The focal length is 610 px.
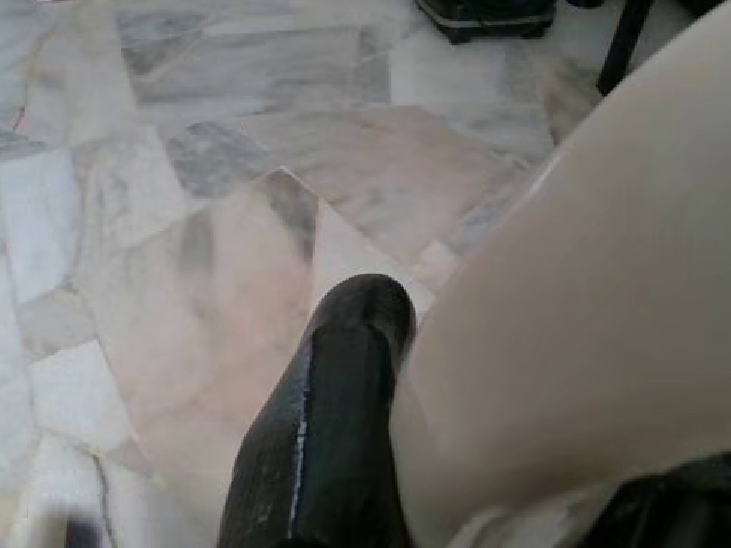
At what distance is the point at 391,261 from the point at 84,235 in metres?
0.51

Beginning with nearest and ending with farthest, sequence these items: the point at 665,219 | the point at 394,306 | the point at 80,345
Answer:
1. the point at 665,219
2. the point at 394,306
3. the point at 80,345

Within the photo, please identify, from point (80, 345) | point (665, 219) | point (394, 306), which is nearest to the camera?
point (665, 219)

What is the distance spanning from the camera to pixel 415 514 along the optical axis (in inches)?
2.73

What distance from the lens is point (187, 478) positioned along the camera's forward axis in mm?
756

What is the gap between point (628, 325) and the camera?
0.06 meters

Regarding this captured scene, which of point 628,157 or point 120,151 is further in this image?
point 120,151

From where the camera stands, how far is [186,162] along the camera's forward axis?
43.29 inches

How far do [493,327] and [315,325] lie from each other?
3.1cm

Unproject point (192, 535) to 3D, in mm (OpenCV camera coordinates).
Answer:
(-208, 315, 714)

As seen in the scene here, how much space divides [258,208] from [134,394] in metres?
0.37

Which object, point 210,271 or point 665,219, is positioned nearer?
point 665,219

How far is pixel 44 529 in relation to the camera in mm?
718

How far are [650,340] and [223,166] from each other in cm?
108.5

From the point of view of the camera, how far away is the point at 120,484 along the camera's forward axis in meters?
0.75

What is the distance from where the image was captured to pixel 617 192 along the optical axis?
6.1 cm

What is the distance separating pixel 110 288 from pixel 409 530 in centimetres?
95.3

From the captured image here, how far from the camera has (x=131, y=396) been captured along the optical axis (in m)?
0.83

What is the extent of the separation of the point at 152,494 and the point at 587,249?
0.79m

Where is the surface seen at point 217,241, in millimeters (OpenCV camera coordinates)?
(-239, -52, 985)

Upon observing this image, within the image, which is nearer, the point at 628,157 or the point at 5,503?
the point at 628,157

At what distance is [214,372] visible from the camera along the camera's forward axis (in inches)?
33.28

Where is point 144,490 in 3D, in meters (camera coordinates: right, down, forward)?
(-0.277, 0.272, 0.748)
